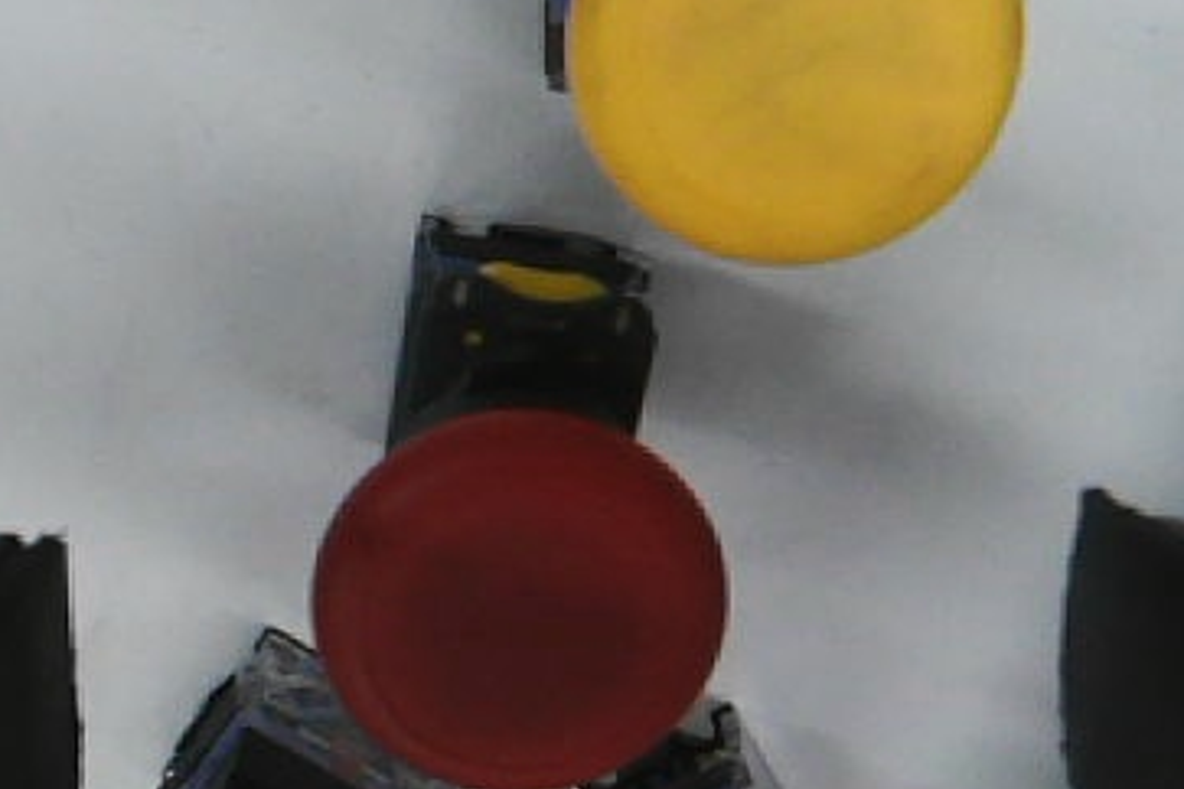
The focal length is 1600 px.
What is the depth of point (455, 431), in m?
0.143
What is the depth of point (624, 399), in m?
0.180
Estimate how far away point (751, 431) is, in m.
0.223
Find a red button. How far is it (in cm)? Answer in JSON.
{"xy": [523, 565], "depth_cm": 14.4}
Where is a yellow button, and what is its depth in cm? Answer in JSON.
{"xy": [794, 57], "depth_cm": 13.1}
